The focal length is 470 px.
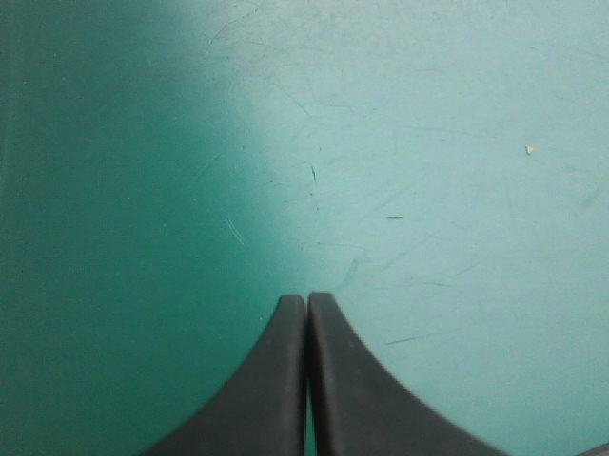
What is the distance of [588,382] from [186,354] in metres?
0.182

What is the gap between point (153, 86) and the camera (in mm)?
291

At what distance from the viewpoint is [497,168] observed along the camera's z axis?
248mm

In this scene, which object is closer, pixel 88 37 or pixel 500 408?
pixel 500 408

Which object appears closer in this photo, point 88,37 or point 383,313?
point 383,313

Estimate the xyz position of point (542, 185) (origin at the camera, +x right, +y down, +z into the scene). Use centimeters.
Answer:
(12.3, -1.0, 24.2)

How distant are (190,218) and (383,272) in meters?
0.107

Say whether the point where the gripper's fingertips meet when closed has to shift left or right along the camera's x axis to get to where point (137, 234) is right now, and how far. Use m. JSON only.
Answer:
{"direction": "left", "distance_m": 0.090}

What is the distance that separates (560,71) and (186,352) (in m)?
0.251

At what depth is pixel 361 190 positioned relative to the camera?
0.252m

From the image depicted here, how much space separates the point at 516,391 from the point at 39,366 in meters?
0.225

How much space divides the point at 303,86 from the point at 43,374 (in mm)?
206

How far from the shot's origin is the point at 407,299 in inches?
8.99

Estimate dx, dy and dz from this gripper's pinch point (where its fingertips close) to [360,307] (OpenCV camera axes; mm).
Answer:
(27, 19, 109)

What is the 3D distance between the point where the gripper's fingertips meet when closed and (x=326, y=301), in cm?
1.4

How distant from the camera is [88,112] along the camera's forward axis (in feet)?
0.952

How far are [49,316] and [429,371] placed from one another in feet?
0.627

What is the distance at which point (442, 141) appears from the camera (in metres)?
0.258

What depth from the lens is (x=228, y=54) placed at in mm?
294

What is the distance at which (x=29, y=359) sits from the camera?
0.779 feet

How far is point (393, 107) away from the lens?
0.882 ft

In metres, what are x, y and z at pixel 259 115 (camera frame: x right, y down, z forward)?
(-0.024, -0.052, 0.276)

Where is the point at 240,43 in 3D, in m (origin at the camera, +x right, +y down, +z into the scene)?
(-0.038, -0.101, 0.296)

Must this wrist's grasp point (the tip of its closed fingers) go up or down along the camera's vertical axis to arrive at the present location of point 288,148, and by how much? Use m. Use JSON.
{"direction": "up", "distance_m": 0.063}
